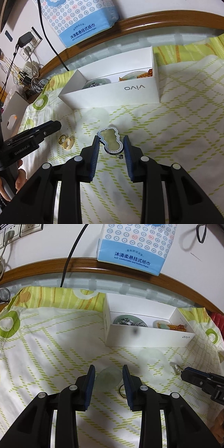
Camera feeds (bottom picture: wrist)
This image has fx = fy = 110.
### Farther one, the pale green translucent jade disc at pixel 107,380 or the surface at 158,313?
the surface at 158,313

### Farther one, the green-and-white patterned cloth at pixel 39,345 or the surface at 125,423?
the green-and-white patterned cloth at pixel 39,345

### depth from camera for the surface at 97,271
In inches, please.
9 inches

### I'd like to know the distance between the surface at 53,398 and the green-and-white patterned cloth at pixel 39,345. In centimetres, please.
11 centimetres

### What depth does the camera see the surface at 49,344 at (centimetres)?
14 centimetres

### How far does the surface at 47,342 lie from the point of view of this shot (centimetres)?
14 centimetres

